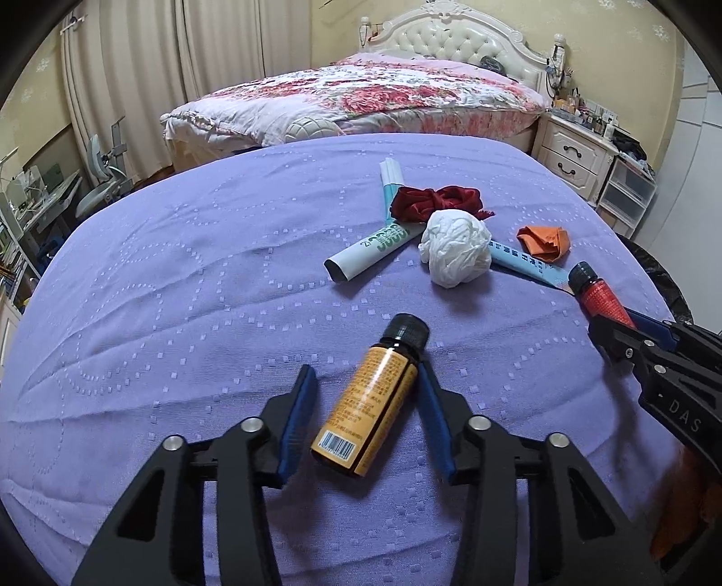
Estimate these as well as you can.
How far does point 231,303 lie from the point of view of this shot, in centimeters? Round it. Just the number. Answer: 15
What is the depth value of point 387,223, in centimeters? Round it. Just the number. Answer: 19
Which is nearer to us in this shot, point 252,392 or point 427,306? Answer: point 252,392
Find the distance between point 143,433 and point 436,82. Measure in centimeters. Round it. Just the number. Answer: 124
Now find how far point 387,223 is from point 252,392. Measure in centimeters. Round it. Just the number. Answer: 14
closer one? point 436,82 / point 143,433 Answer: point 143,433
